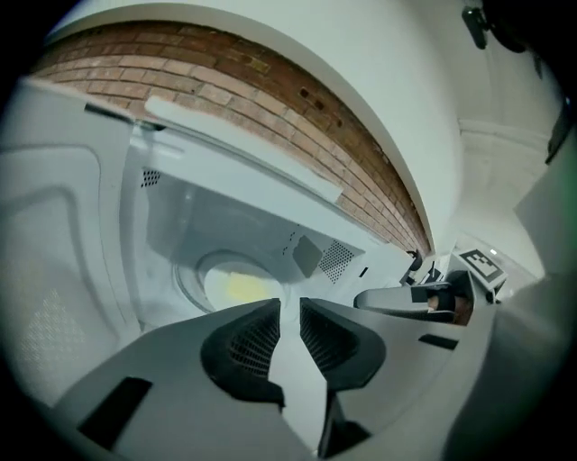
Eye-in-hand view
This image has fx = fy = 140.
Guess how far the spot at pixel column 387, row 165 is from the lens. Report lengths in millimeters. -> ~653 mm
I want to know how far the pale round plate at pixel column 219, row 289 is from the spot at pixel column 325, row 206. Report lengths in millimeters. -> ~226 mm
If I drew a straight line from the spot at pixel column 396, row 239 to the spot at pixel column 387, row 165, how long would it be, in millimeters? -> ~739 mm
Depth estimate for the pale round plate at pixel column 219, row 289, please. Report lengths in millimeters. -> ~222 mm
